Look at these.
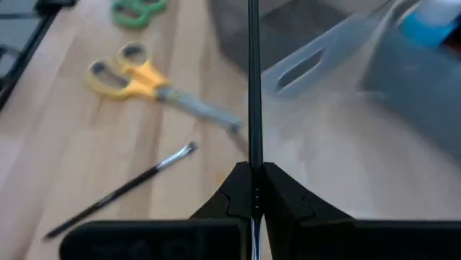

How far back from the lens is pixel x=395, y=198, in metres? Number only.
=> 0.194
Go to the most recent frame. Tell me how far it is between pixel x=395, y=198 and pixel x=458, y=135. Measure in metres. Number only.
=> 0.075
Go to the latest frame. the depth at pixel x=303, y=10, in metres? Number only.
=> 0.327
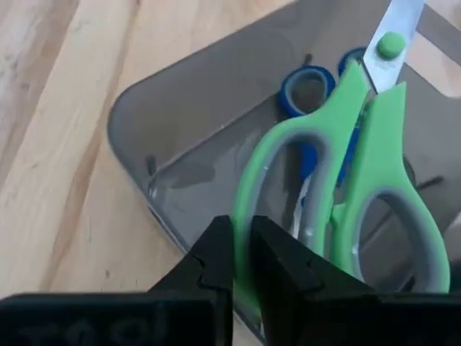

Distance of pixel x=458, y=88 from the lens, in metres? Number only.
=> 0.244
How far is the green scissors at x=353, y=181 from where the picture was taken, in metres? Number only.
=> 0.112
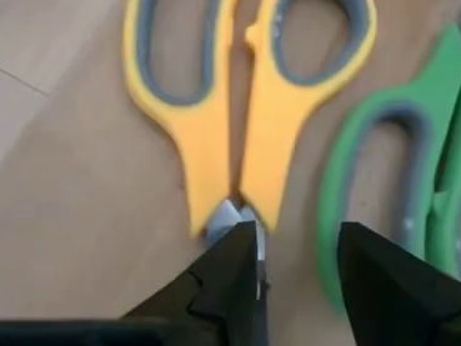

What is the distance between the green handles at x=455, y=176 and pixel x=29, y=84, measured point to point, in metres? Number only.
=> 0.128
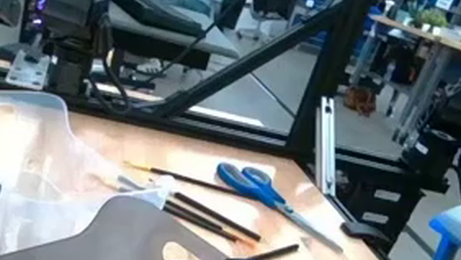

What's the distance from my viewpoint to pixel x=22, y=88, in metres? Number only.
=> 0.745
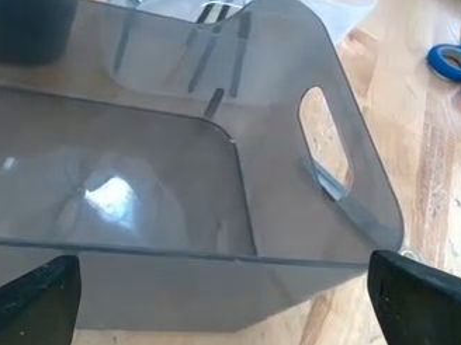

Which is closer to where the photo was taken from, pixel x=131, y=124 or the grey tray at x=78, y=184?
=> grey tray at x=78, y=184
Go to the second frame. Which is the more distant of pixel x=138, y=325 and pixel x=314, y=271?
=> pixel x=314, y=271
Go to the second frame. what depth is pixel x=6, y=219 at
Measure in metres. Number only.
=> 0.160
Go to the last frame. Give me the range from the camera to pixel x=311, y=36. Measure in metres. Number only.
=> 0.223
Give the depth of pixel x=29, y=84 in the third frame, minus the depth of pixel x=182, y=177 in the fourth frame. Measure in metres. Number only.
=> -0.551
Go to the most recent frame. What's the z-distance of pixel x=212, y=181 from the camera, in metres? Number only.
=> 0.247
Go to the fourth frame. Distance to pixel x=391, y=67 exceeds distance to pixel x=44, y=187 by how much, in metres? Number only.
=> 3.735
